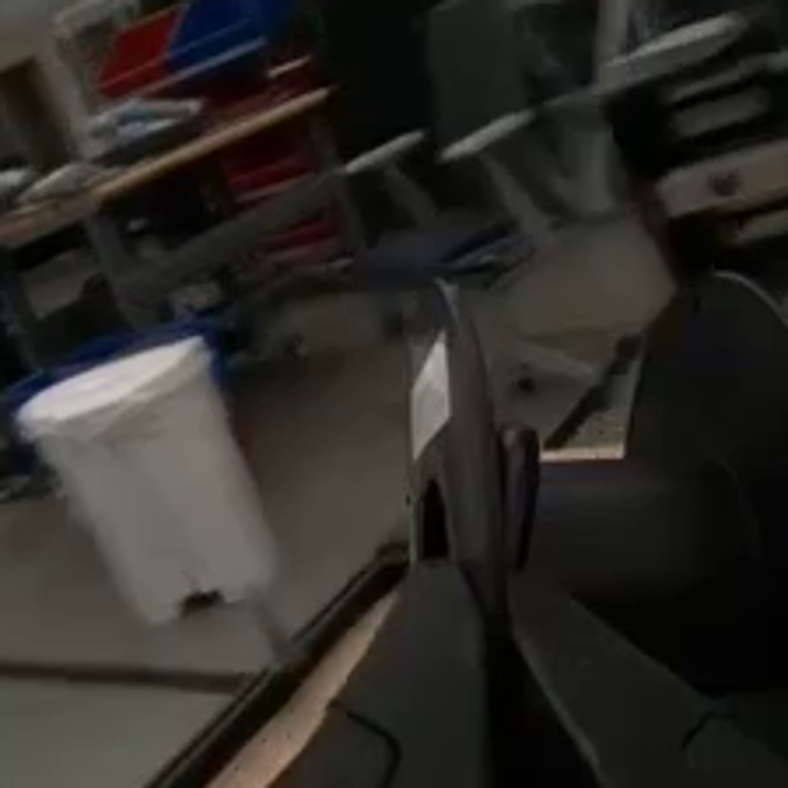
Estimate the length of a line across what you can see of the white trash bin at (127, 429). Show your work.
Physical size ≈ 41.6 cm
Opposite edges: (79, 516), (244, 458)
Size in pixels = √((244 − 79)² + (516 − 458)²) = 175 px
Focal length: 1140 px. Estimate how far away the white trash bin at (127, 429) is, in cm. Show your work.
Depth = focal length × physical size / size in pixels = 1140 × 41.6 / 175 = 271.0 cm
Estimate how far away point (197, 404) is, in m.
2.67
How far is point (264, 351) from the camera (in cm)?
478.6
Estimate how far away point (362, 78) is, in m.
3.91
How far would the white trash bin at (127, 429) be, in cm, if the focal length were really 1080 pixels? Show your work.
Depth = focal length × physical size / size in pixels = 1080 × 41.6 / 175 = 256.7 cm
